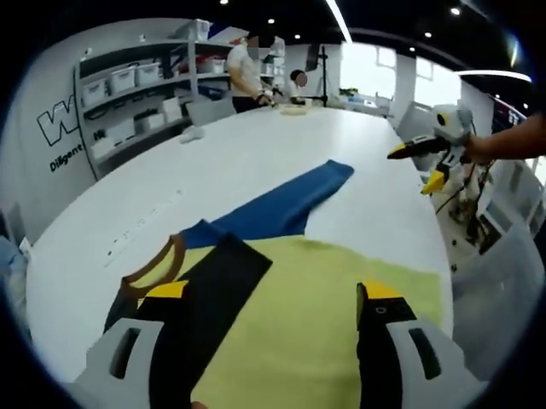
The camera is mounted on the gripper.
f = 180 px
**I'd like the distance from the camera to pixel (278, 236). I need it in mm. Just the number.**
276

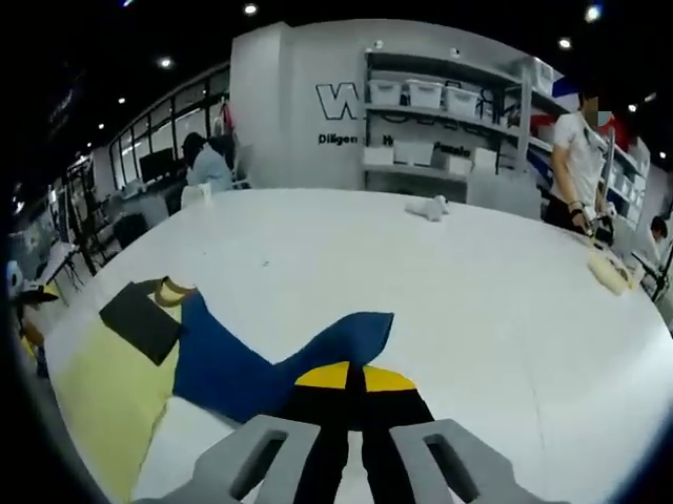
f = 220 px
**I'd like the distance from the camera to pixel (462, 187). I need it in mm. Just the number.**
2178

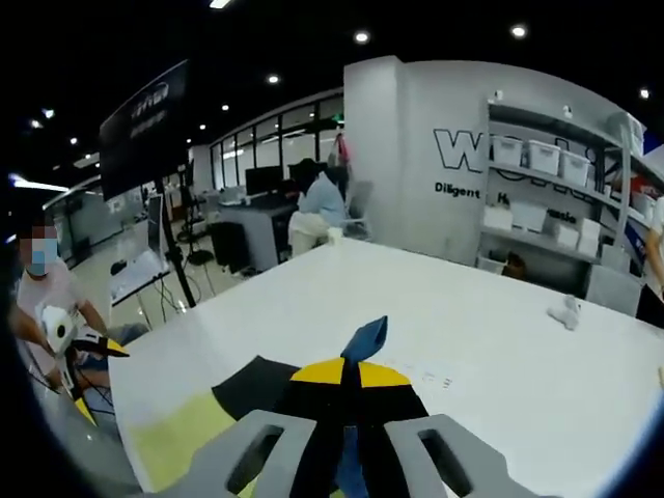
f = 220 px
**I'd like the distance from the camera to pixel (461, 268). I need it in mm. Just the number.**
799

